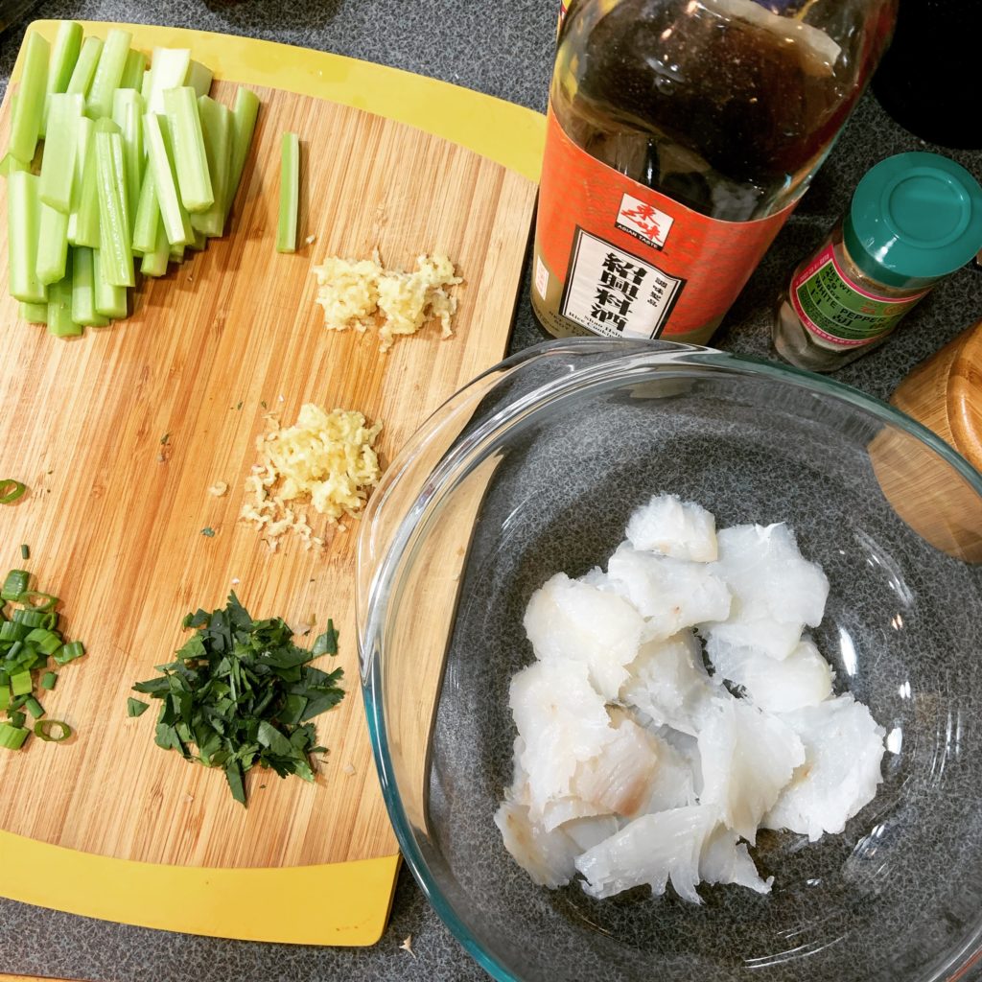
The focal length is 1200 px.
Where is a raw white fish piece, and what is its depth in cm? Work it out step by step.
Position in the image: (557, 726)
Edges: (537, 816), (561, 665)
Size in the image = √((561 - 537)² + (816 - 665)²) = 153 px
True size ≈ 5.4 cm
Depth = focal length · true size / size in the image = 1200 · 5.4 / 153 = 42.4 cm
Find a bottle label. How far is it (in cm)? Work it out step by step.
Position in the image: (632, 252)
Edges: (538, 219), (740, 288)
Size in the image = √((740 - 538)² + (288 - 219)²) = 213 px
True size ≈ 7.1 cm
Depth = focal length · true size / size in the image = 1200 · 7.1 / 213 = 40.0 cm
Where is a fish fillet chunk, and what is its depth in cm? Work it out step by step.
Position in the image: (830, 768)
Edges: (805, 832), (855, 701)
Size in the image = √((855 - 805)² + (832 - 701)²) = 140 px
True size ≈ 5.1 cm
Depth = focal length · true size / size in the image = 1200 · 5.1 / 140 = 43.7 cm
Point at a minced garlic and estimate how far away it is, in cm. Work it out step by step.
Position in the image: (385, 294)
Edges: (317, 294), (455, 296)
Size in the image = √((455 - 317)² + (296 - 294)²) = 138 px
True size ≈ 5.5 cm
Depth = focal length · true size / size in the image = 1200 · 5.5 / 138 = 47.8 cm
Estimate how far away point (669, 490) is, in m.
0.456
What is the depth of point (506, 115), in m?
0.487
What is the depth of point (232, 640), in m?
0.462
